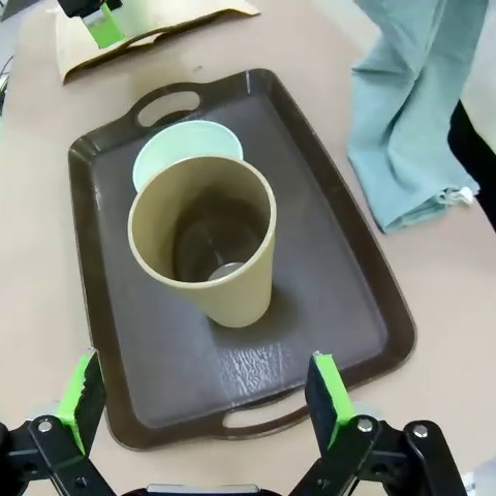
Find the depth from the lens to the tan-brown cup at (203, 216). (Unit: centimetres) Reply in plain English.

The tan-brown cup at (203, 216) appears at a camera distance of 29.1 cm.

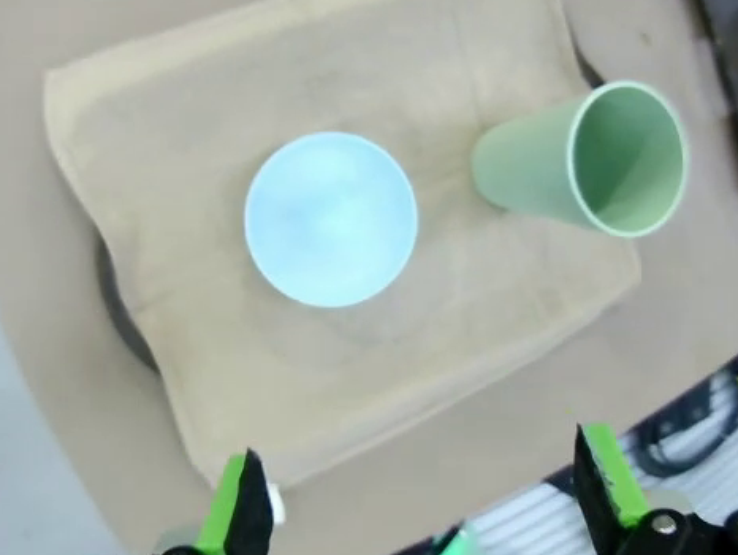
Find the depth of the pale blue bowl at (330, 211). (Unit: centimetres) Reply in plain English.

The pale blue bowl at (330, 211) appears at a camera distance of 38.8 cm.

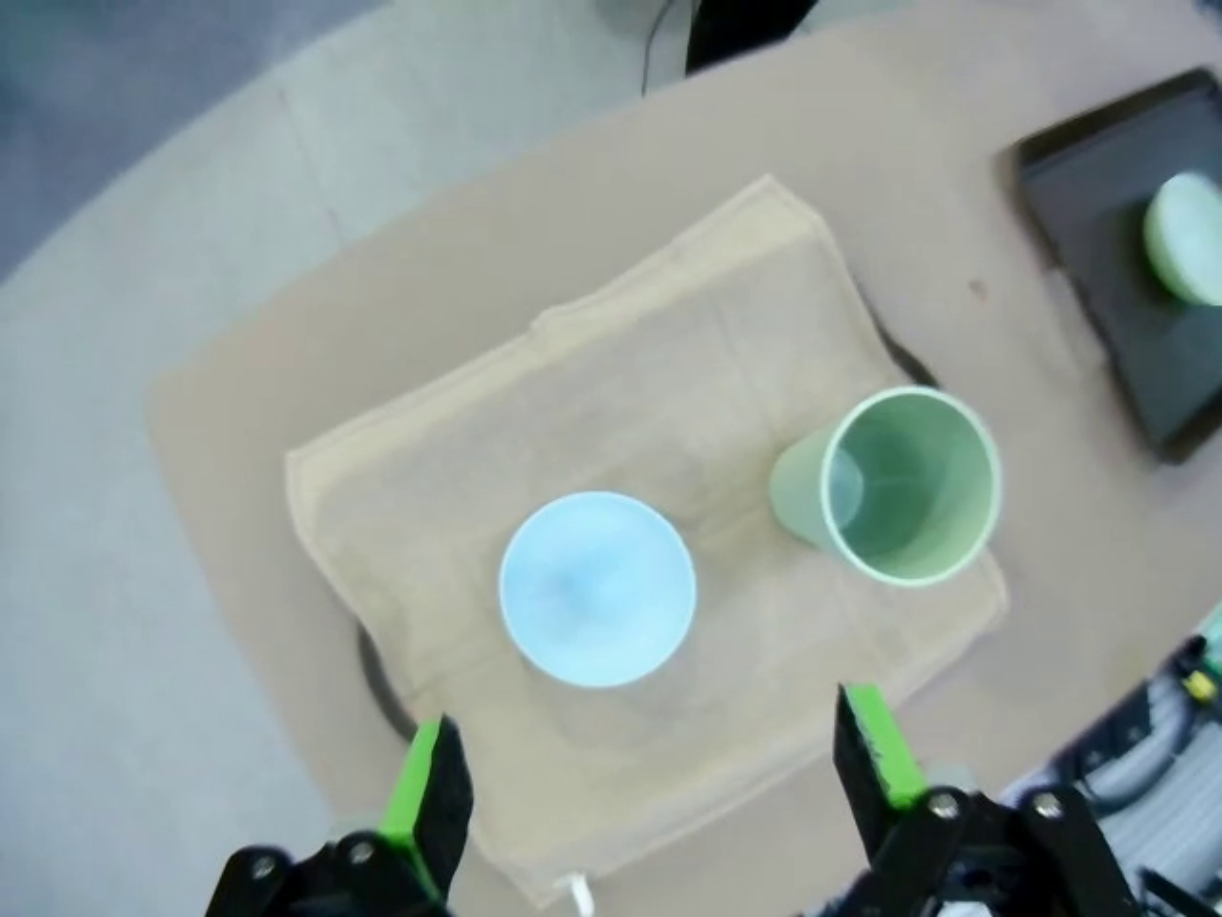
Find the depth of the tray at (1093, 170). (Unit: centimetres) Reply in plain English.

The tray at (1093, 170) appears at a camera distance of 40.3 cm.

